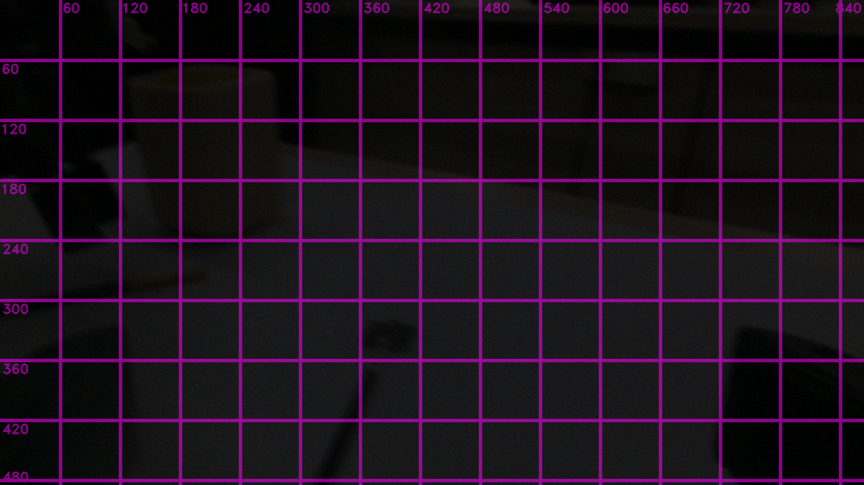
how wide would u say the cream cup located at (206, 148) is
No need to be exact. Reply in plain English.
A grasp on the cream cup located at (206, 148) requires a jaw opening of about 10 centimeters.

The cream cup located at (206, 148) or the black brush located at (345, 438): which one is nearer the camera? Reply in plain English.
Of the cream cup located at (206, 148) and the black brush located at (345, 438), nearest the camera position is the black brush.

